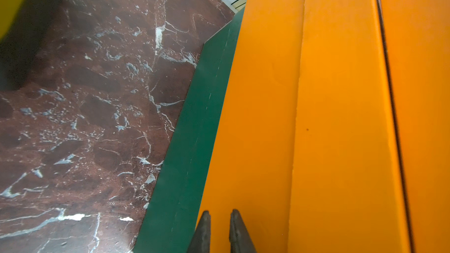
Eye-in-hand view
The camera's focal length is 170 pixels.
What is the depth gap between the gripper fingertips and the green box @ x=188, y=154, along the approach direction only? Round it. About 10 centimeters along the axis.
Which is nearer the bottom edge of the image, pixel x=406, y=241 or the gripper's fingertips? Pixel x=406, y=241 is closer to the bottom edge than the gripper's fingertips.
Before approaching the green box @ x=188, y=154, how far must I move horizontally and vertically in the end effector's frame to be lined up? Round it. Move 4 centimeters left and 3 centimeters down.
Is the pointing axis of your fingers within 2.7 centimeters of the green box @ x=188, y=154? Nope.
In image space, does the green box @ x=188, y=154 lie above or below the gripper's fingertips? In the picture, the green box @ x=188, y=154 is above the gripper's fingertips.
